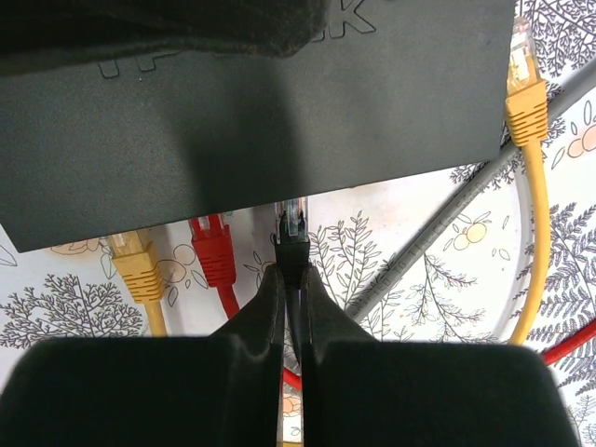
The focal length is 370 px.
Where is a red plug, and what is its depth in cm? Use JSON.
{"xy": [211, 237], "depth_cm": 13.3}
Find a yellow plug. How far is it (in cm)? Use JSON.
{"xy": [135, 258], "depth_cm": 12.9}
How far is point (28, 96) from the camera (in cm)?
9.4
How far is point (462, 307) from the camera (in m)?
0.185
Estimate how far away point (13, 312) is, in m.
0.151
